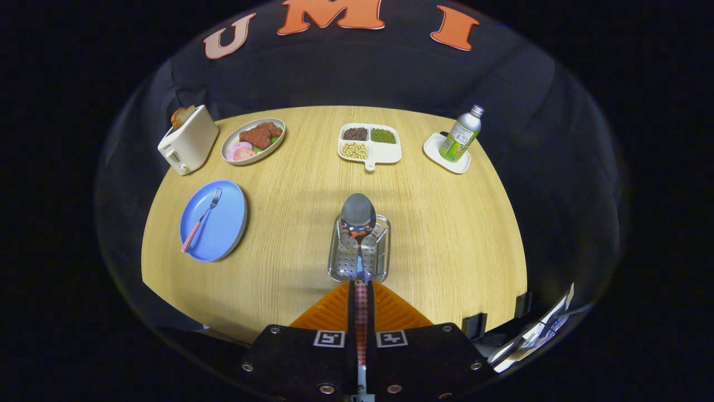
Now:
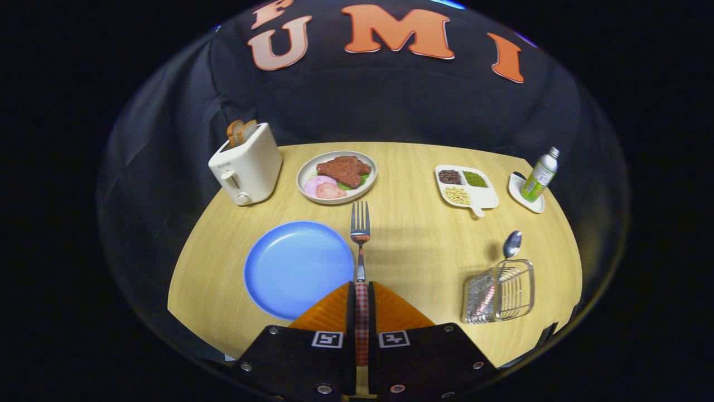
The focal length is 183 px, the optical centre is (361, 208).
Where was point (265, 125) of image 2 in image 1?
[202, 107]
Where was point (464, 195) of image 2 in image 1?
[363, 150]
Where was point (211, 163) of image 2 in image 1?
[159, 146]
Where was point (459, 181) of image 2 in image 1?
[364, 137]
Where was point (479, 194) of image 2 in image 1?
[380, 149]
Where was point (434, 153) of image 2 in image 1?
[353, 114]
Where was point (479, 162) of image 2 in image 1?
[400, 121]
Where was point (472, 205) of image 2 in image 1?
[367, 159]
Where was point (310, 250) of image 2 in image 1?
[221, 204]
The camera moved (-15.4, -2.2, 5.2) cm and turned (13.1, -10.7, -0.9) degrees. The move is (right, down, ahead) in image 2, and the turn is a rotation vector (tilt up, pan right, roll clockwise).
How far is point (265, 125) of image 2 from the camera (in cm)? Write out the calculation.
In image 1: (202, 107)
Lens distortion: too large to triangulate
Depth by eye ≈ 41.2 cm
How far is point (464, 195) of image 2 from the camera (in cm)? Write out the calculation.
In image 1: (363, 150)
Lens distortion: too large to triangulate
Depth by eye ≈ 37.7 cm
